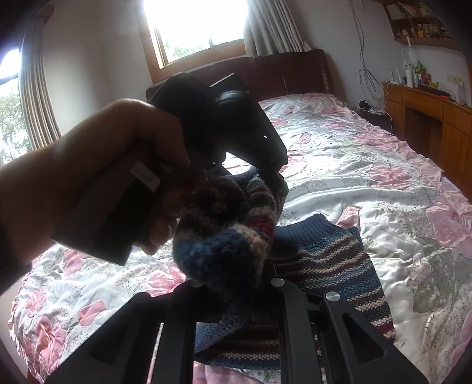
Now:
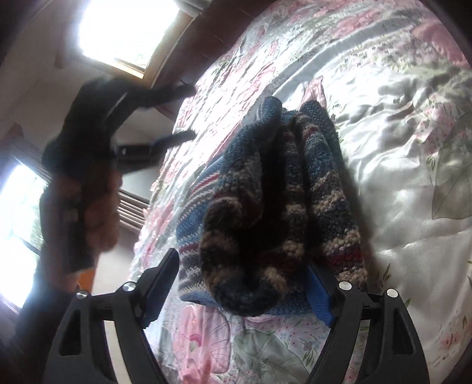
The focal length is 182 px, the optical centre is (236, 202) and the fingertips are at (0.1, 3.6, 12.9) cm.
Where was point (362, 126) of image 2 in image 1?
[387, 262]
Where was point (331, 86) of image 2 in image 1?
[367, 222]
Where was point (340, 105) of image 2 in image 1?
[372, 241]
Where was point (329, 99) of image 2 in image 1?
[364, 231]
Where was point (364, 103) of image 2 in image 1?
[388, 248]
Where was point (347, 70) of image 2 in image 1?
[381, 218]
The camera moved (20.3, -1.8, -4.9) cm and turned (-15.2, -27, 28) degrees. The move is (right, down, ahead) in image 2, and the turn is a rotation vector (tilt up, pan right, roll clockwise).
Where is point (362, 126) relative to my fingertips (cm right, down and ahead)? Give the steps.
In image 1: (387, 262)
Lens distortion: too large to triangulate
Depth by eye ≈ 11.5 cm
Right of the camera ≈ 10.6 cm
Down from the camera ≈ -6.3 cm
From the fingertips = (right, down, depth) - fingertips = (10.6, -6.3, 11.5) - (0.1, 3.6, 12.9) = (10.5, -9.9, -1.4) cm
Between the fingers? no
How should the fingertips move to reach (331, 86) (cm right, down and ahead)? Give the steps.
In image 1: (367, 222)
Lens distortion: too large to triangulate
Depth by eye ≈ 16.8 cm
Right of the camera ≈ 11.8 cm
Down from the camera ≈ -14.4 cm
From the fingertips = (right, down, depth) - fingertips = (11.8, -14.4, 16.8) - (0.1, 3.6, 12.9) = (11.7, -18.0, 3.9) cm
Between the fingers? no
